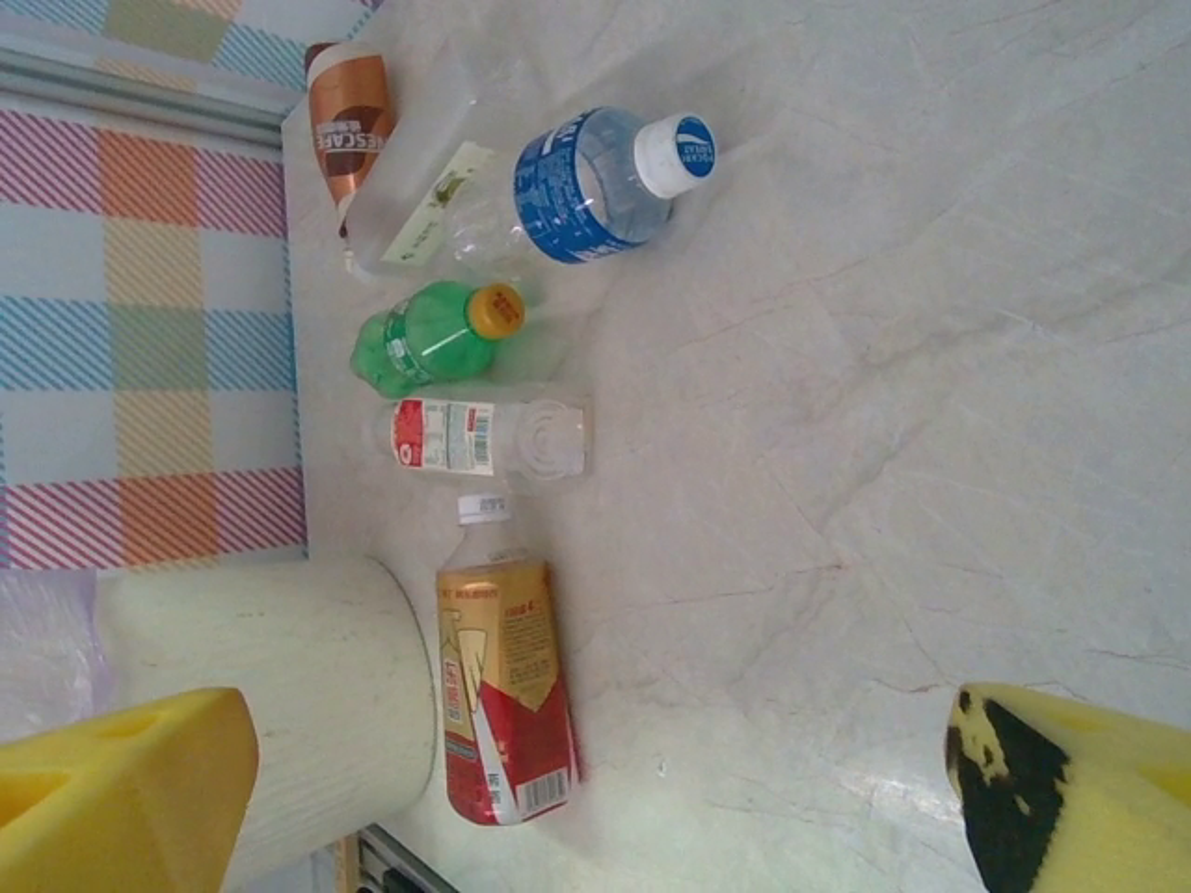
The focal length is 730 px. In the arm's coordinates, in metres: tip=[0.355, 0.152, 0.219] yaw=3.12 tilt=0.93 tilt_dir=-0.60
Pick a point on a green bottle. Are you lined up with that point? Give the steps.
Green bottle: pixel (443, 333)
Where the gripper would land if lowered vertically: (1087, 552)
Error right in the picture ~ -0.312 m
Error up in the picture ~ 0.104 m
Picture right, in the arm's axes = (cos(yaw), sin(yaw)) = (cos(3.12), sin(3.12)) = (-1.000, 0.022)
Picture up, in the arm's axes = (-sin(yaw), cos(yaw)) = (-0.022, -1.000)
Move = error right * picture right + error up * picture up = -0.312 * (-1.000, 0.022) + 0.104 * (-0.022, -1.000) = (0.310, -0.111) m
New position = tip + move = (0.355, 0.152) + (0.310, -0.111) = (0.665, 0.041) m
Distance to move = sqrt(0.310**2 + (-0.111)**2) = 0.329 m
Lined up (within 0.02 m)? 0.329 >= 0.02, so no
